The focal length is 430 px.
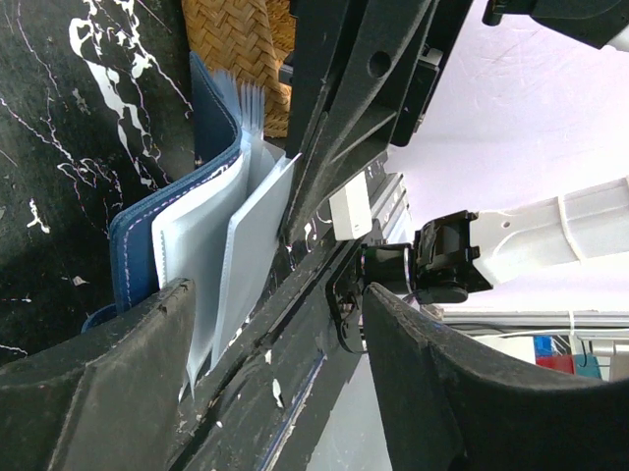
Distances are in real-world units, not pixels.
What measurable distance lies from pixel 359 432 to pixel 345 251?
0.685 feet

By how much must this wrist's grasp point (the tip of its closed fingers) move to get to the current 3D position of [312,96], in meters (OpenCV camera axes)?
(0.012, -0.074, 0.021)

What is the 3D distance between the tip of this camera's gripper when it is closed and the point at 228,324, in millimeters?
35

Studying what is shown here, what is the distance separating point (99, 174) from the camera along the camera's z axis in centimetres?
21.0

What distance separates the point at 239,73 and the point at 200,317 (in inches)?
7.00

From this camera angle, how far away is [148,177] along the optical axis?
0.240 m

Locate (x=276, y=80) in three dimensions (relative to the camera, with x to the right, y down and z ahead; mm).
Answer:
(-24, -96, 262)

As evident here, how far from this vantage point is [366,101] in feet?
0.548

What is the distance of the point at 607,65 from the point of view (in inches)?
23.70

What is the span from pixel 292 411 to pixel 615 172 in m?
0.599

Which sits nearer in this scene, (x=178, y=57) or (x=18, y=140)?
(x=18, y=140)

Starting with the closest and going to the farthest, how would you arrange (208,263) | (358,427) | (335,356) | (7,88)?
1. (208,263)
2. (7,88)
3. (335,356)
4. (358,427)

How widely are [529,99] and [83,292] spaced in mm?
666

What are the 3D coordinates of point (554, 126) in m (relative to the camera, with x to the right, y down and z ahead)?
(0.356, -0.163, 0.656)

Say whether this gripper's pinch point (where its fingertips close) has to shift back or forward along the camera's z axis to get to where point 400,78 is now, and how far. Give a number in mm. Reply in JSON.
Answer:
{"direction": "forward", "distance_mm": 39}

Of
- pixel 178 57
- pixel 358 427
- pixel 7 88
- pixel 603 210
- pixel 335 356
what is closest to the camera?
pixel 7 88

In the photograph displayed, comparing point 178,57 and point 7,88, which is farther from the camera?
point 178,57

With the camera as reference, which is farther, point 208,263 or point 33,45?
point 33,45

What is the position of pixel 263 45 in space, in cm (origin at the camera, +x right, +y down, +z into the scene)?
(-3.1, -11.7, 25.9)

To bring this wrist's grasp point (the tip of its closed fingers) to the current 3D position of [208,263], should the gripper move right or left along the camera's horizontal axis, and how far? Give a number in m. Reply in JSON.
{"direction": "left", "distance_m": 0.024}

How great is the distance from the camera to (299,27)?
164mm

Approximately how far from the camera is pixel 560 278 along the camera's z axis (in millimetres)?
753

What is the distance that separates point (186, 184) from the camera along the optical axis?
0.415 ft

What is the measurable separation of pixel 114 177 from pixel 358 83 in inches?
5.37

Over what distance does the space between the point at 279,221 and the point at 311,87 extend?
55 mm

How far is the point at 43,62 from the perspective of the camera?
0.188 metres

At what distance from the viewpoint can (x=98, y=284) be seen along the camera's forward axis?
203 millimetres
